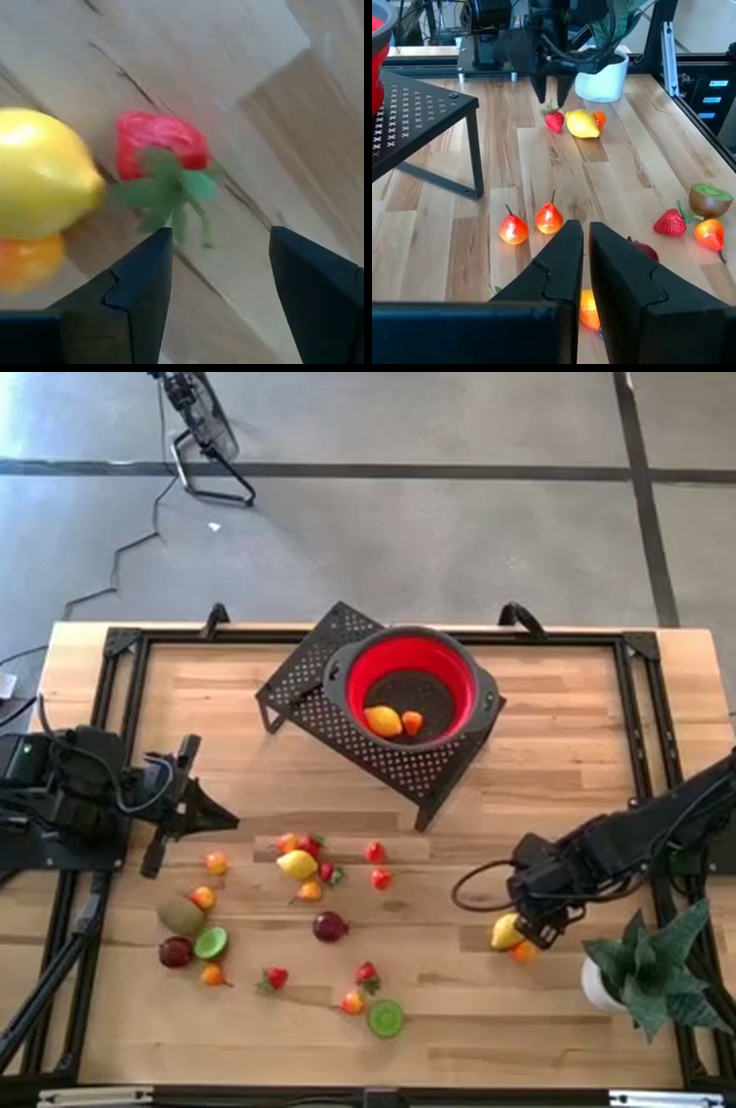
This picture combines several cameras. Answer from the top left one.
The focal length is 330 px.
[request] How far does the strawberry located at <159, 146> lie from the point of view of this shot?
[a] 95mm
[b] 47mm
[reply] [a] 95mm
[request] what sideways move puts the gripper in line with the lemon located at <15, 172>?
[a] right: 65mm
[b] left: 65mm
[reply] [b] left: 65mm
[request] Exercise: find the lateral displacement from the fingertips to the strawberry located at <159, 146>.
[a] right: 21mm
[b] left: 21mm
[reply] [b] left: 21mm
